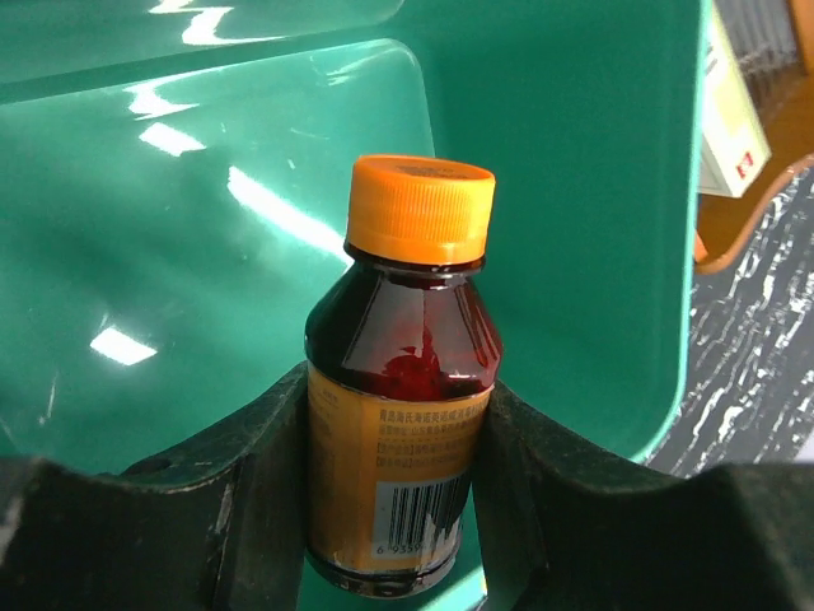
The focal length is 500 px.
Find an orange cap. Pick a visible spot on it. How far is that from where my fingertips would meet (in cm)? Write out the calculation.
Where the fingertips would meet: pixel (391, 372), depth ≈ 14.9 cm
Orange cap: pixel (420, 209), depth ≈ 8.8 cm
Ahead = object depth − fingertip depth = 8.8 − 14.9 = -6.1 cm
Right of the fingertips ≈ 0.6 cm
Down from the fingertips ≈ -3.6 cm
Straight-line distance = √(ahead² + right² + down²) = √((-6.1)² + 0.6² + (-3.6)²) = 7.1 cm
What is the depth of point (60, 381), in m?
0.182
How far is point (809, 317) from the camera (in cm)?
53.2
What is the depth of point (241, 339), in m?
0.213
